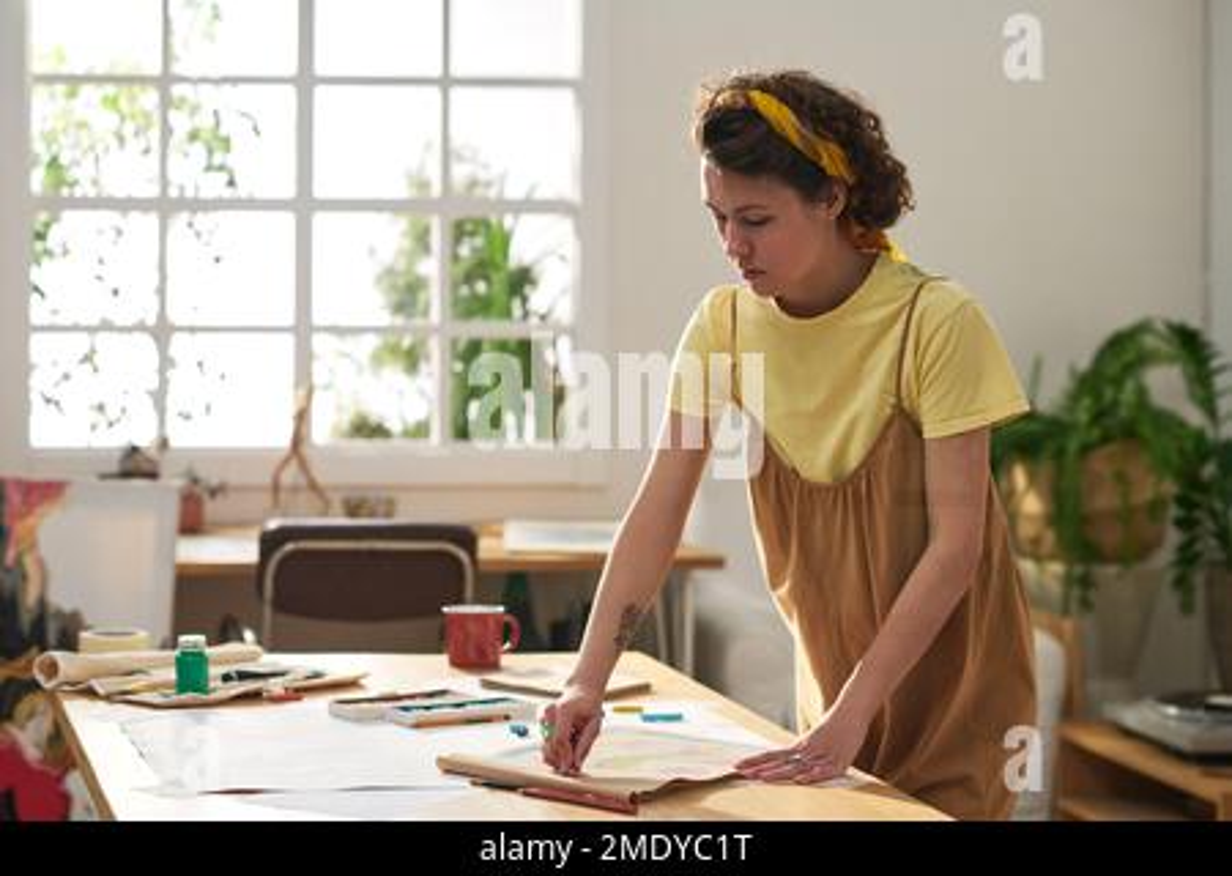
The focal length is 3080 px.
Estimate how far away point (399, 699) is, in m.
4.04
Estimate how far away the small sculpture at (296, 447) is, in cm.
585.1
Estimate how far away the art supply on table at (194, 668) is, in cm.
415.2
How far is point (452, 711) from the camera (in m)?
3.97
